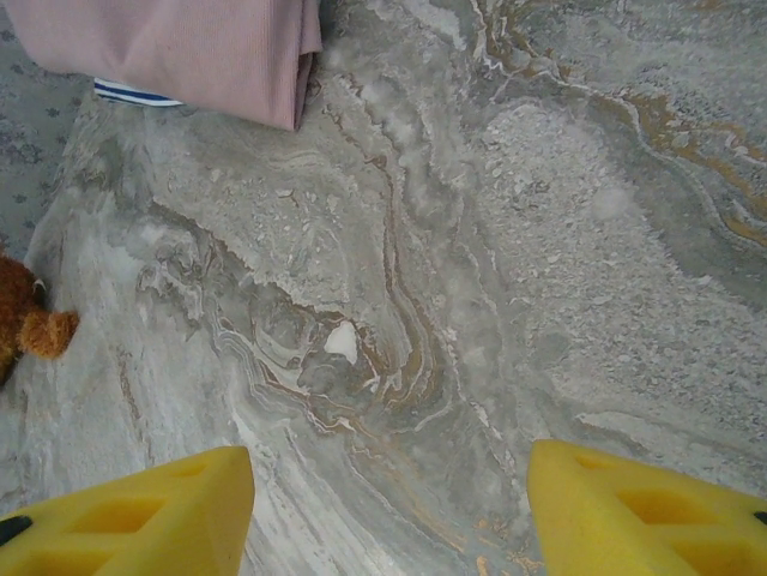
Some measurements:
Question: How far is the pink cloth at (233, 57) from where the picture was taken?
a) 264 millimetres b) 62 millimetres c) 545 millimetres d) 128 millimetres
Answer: a)

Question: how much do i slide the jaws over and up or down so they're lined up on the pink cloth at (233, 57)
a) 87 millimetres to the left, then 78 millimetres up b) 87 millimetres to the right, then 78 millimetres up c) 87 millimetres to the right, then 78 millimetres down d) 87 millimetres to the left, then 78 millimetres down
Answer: a)

